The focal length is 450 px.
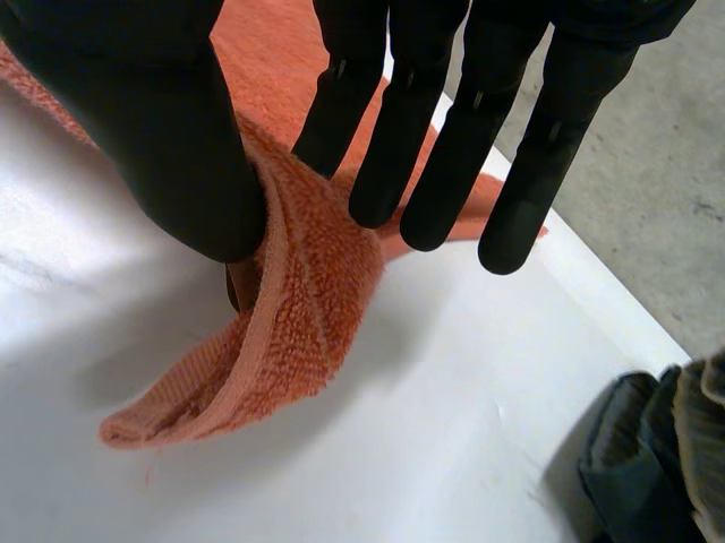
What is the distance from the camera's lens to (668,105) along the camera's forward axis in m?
0.437

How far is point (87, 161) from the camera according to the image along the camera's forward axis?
164 mm

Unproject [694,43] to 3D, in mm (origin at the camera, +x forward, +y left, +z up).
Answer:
(413, -314, 210)

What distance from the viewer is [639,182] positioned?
1.540ft

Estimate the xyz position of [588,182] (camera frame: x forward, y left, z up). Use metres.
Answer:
(0.495, -0.257, 0.095)

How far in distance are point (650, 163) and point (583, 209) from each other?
0.079m

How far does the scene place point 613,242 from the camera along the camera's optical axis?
50.3 centimetres

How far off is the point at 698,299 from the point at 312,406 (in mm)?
502

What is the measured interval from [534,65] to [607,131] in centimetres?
10.9

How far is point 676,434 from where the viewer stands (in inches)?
8.34

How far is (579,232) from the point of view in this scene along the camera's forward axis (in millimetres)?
518

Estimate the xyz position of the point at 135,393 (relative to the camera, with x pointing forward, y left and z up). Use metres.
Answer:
(0.126, 0.063, -0.036)

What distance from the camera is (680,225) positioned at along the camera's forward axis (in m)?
0.463

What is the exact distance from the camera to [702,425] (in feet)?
0.698

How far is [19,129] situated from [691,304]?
0.592 metres

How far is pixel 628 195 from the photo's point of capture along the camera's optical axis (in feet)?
1.572

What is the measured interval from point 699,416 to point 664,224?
1.043 ft

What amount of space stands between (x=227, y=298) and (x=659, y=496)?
18.1cm
